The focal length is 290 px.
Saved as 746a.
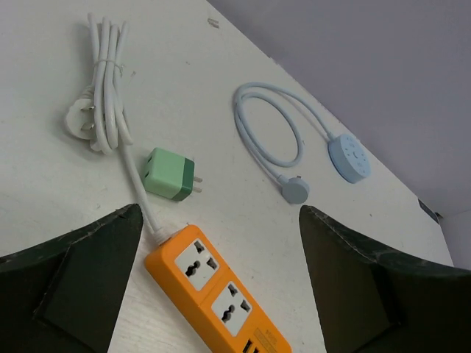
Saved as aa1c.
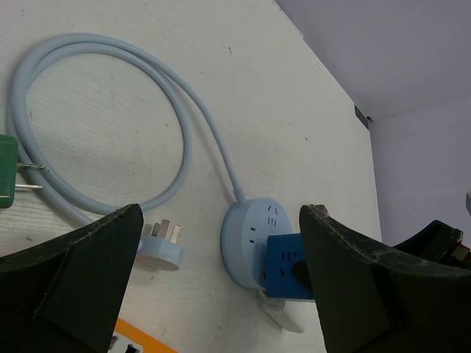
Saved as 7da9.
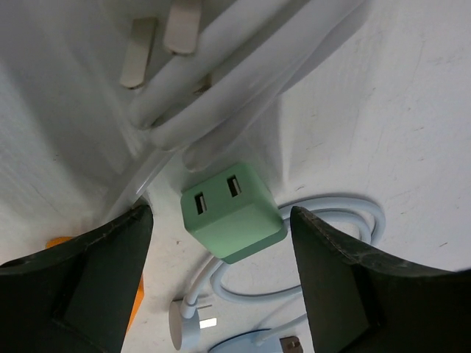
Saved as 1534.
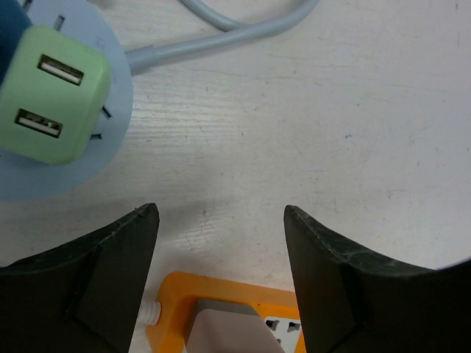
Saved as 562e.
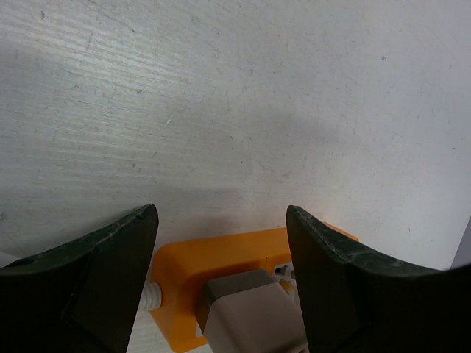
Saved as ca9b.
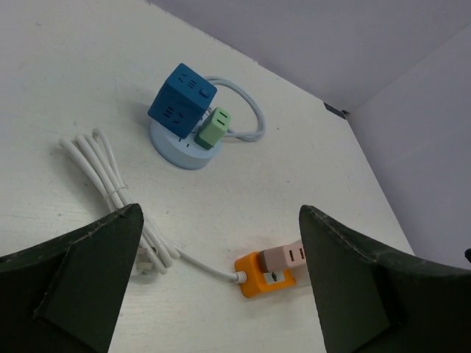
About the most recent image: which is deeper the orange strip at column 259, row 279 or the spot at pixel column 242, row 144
The spot at pixel column 242, row 144
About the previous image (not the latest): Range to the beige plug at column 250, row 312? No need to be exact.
12 centimetres
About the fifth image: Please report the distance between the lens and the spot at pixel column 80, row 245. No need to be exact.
9 centimetres
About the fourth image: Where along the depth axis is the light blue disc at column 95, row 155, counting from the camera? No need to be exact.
14 centimetres
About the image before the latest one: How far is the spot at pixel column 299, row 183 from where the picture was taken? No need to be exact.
21 centimetres
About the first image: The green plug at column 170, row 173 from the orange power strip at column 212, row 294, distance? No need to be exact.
12 centimetres
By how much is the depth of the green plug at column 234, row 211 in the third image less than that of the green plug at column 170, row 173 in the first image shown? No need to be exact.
15 centimetres
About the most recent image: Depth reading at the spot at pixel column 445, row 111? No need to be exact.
77 centimetres
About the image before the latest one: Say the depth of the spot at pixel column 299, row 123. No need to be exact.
20 centimetres
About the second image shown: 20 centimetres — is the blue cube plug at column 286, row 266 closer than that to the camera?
No
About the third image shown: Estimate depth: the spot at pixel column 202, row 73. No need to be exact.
6 centimetres
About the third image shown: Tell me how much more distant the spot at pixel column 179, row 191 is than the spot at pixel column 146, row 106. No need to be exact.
8 centimetres
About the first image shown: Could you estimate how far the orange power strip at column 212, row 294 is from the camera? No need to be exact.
24 centimetres
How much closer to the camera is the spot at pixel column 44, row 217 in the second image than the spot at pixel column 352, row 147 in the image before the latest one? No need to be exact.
5 centimetres
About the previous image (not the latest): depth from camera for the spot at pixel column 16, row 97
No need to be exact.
11 centimetres
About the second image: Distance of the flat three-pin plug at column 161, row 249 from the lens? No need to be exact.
21 centimetres
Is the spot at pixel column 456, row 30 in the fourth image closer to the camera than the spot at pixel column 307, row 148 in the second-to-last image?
No
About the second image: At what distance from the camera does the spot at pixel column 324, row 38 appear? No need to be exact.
60 centimetres
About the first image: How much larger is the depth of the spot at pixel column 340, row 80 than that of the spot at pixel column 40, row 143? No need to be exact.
40 centimetres
